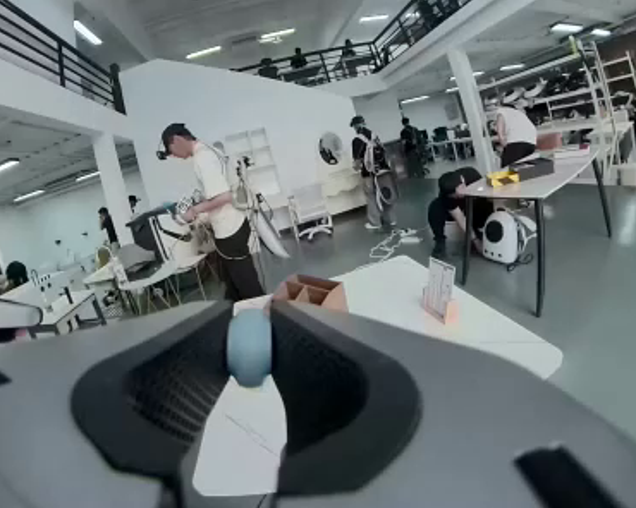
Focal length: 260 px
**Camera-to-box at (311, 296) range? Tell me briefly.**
It's about 0.79 metres away.

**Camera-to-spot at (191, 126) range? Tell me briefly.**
It's about 3.48 metres away.

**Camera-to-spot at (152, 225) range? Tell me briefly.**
It's about 2.82 metres away.

